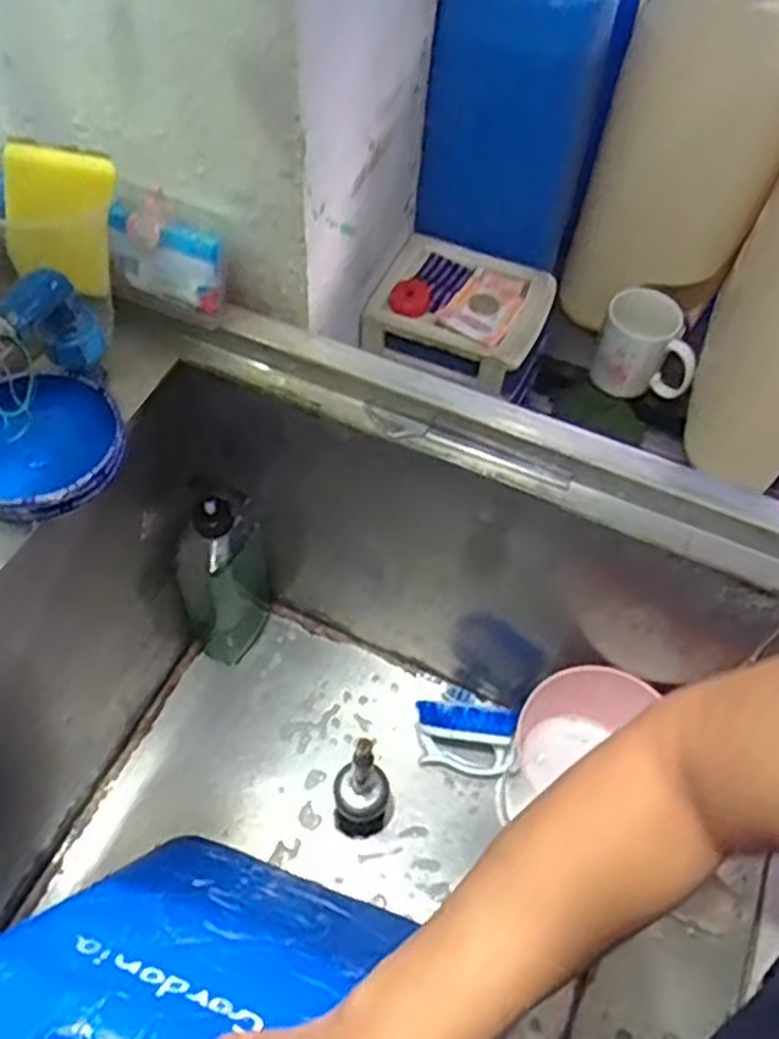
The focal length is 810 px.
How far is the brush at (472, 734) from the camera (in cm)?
86.1
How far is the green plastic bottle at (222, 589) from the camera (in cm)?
84.3
